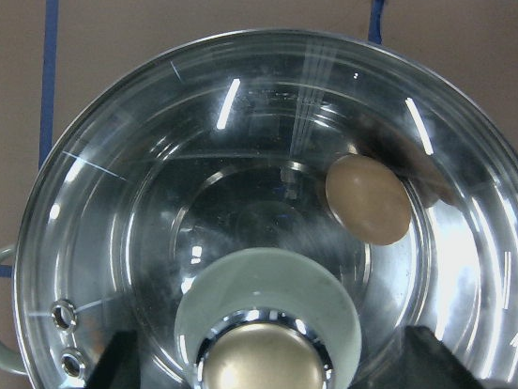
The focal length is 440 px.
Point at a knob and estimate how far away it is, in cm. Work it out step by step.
Location: (262, 374)
Opposite edges: (203, 364), (322, 364)
Size in pixels = 322 - 203 = 119 px
Actual size ≈ 3.8 cm
Distance = focal length * actual size / size in pixels = 440 * 3.8 / 119 = 14.1 cm
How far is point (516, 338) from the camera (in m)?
0.196
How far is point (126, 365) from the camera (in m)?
0.129
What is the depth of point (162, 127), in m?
0.227
